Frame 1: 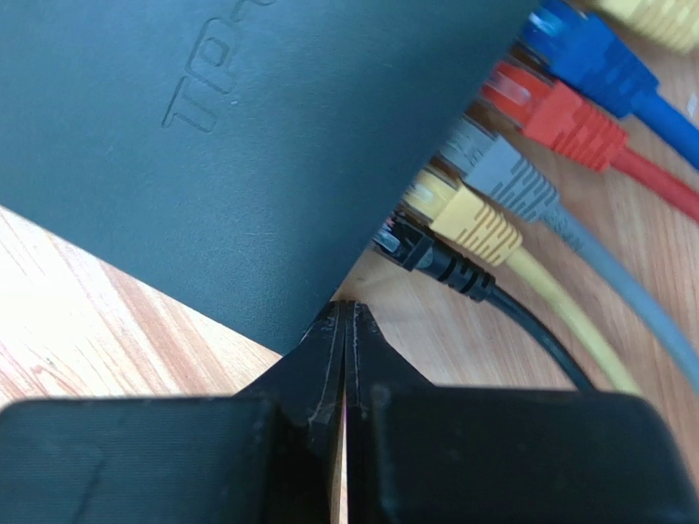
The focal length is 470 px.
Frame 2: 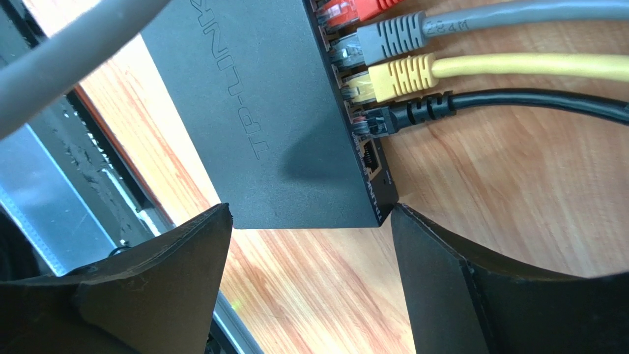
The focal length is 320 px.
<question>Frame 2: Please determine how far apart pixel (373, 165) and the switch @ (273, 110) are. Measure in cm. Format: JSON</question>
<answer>{"result_cm": 4.8}</answer>
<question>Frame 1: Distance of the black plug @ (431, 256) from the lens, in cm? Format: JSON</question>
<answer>{"result_cm": 12.1}</answer>
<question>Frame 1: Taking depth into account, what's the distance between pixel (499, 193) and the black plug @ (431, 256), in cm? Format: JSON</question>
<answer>{"result_cm": 2.3}</answer>
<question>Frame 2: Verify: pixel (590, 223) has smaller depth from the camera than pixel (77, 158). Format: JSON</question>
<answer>{"result": true}</answer>
